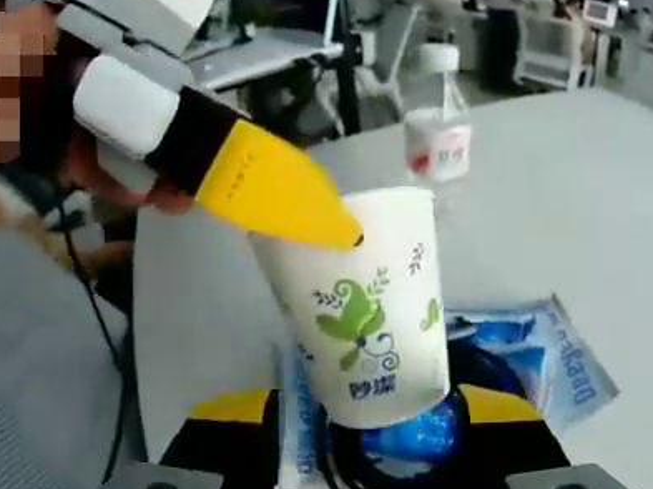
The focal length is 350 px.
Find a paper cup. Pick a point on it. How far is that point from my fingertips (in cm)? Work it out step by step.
Where the fingertips would meet: pixel (382, 377), depth ≈ 12.8 cm
Paper cup: pixel (364, 308), depth ≈ 11.0 cm
Forward = object depth − fingertip depth = 11.0 − 12.8 = -1.8 cm
Right of the fingertips ≈ -0.8 cm
Down from the fingertips ≈ -3.2 cm
Total distance = √(forward² + right² + down²) = √((-1.8)² + (-0.8)² + (-3.2)²) = 3.8 cm
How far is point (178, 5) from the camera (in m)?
0.116
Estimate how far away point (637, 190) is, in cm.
37.3
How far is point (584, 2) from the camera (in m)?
2.166
